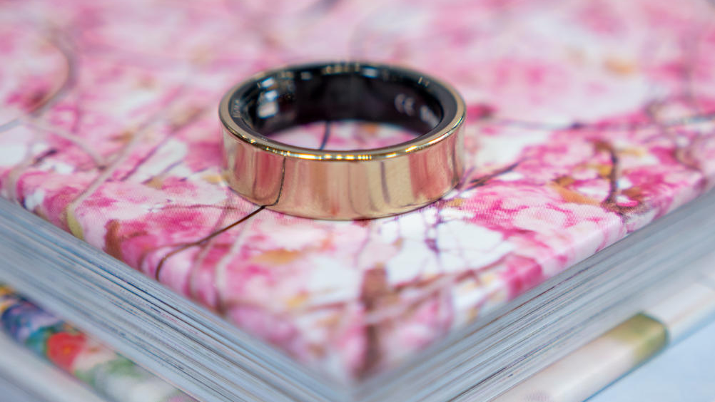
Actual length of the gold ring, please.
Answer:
2.4 centimetres.
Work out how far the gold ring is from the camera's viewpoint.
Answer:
10.3 centimetres.
